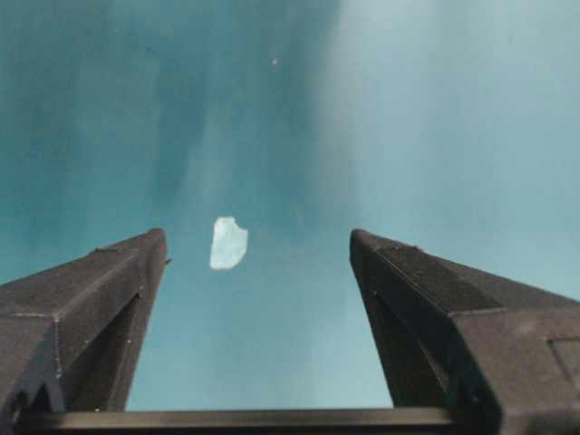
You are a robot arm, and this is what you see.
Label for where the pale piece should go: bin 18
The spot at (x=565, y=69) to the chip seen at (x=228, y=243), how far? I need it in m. Approximately 0.132 meters.
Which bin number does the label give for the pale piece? Bin 18
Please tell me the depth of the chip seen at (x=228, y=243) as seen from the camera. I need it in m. The chip seen at (x=228, y=243) sits about 0.189 meters away.
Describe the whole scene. A mostly bare blue-green surface fills the view, with a small whitish patch near the middle and a tiny speck near the top. Two dark, brownish-grey pieces reach in from the lower left and lower right, with a dark bar along the bottom edge.
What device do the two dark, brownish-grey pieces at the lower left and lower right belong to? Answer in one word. Gripper
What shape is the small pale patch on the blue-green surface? Irregular, roughly oval
